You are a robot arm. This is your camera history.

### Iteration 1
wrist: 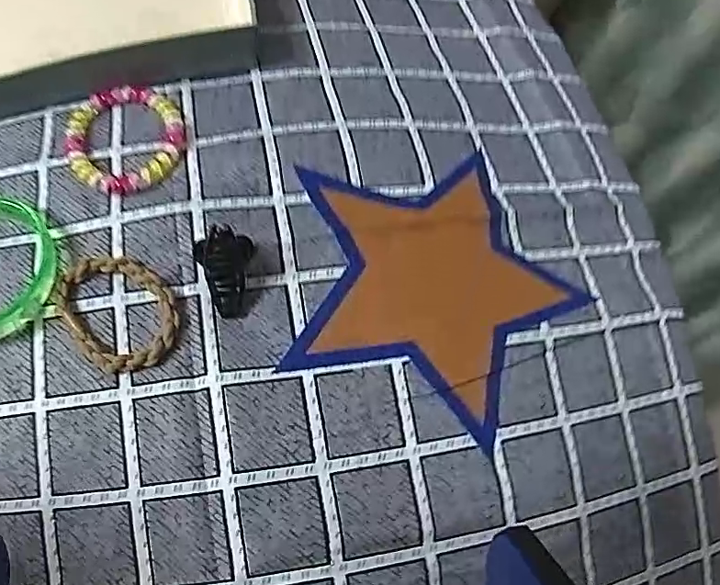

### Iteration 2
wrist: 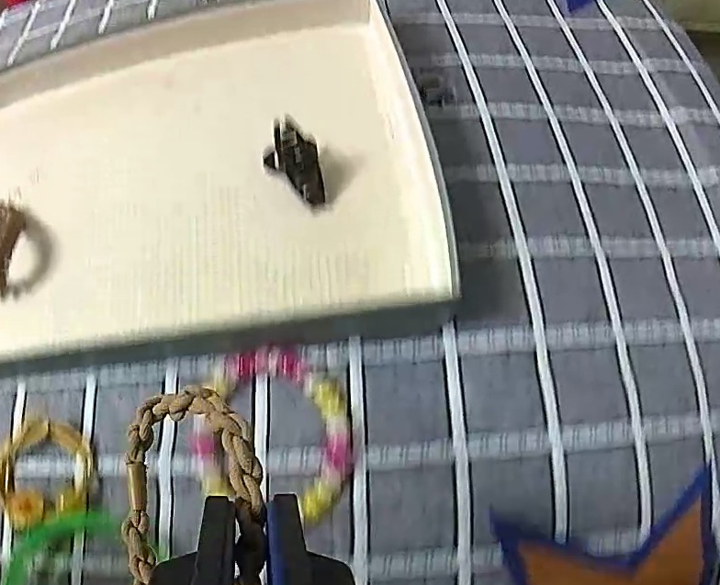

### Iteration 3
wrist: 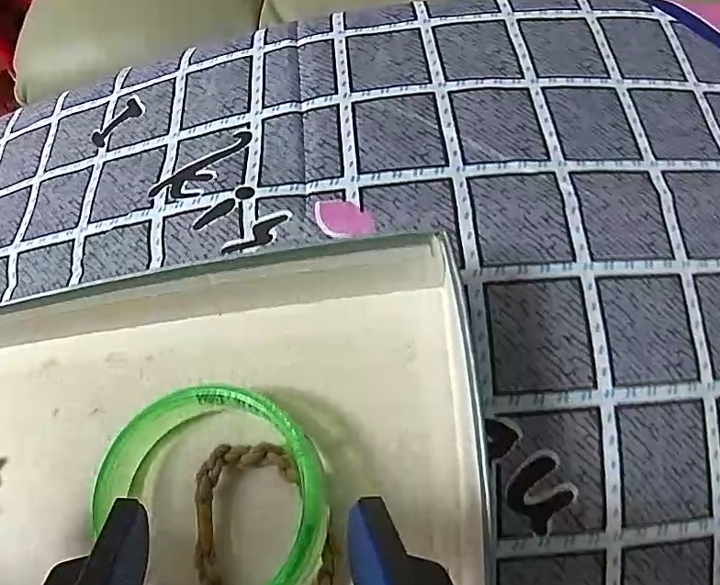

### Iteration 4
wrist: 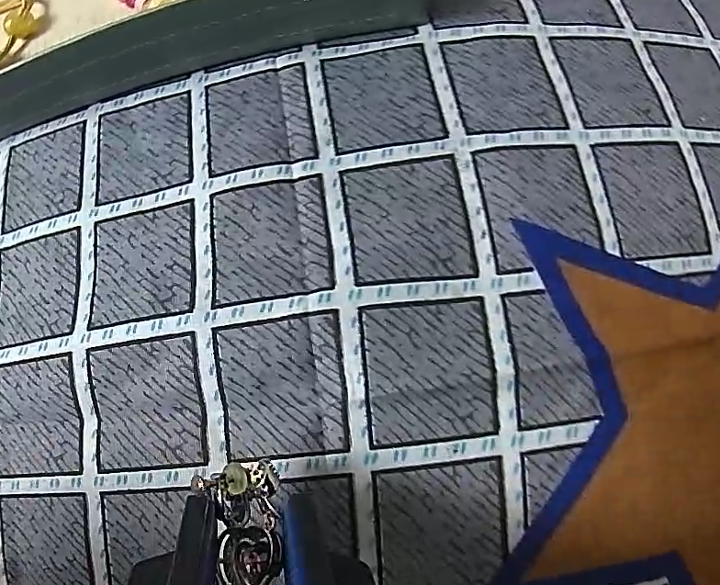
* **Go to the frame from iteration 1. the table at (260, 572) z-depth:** 199 mm
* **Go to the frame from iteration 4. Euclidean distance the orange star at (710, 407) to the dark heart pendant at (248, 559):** 131 mm
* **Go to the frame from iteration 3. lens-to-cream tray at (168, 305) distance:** 183 mm
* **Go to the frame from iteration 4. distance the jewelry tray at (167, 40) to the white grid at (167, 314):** 87 mm
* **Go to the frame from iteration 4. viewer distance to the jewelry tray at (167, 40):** 158 mm
